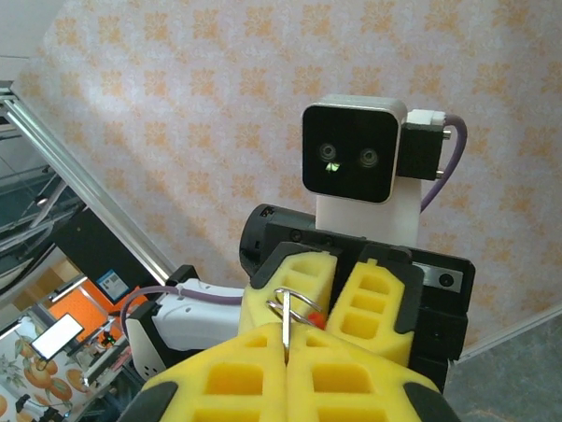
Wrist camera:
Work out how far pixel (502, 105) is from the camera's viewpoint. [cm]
54.5 cm
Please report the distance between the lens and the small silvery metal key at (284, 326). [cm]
8.6 cm
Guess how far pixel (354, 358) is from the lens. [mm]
73 mm
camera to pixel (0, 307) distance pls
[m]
3.560 m
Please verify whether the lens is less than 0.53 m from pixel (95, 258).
no
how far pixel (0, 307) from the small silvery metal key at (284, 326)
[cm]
448.9 cm
